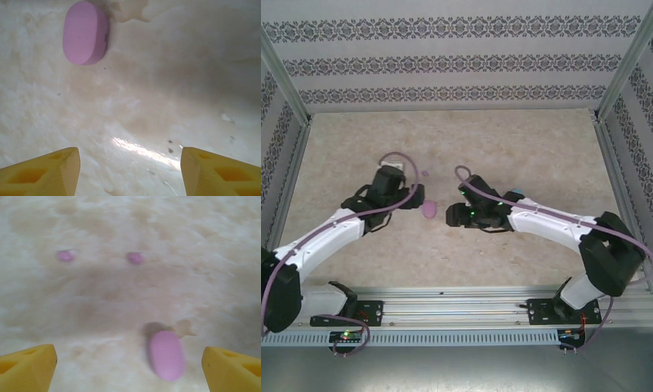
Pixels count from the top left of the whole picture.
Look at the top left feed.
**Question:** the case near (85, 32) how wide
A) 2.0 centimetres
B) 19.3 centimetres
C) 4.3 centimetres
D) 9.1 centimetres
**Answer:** C

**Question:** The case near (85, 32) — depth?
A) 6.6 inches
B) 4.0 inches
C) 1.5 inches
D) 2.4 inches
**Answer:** A

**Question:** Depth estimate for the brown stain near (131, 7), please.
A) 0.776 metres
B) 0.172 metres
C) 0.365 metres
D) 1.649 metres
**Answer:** B

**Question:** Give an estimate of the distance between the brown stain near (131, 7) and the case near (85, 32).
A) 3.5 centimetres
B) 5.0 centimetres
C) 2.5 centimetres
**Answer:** B

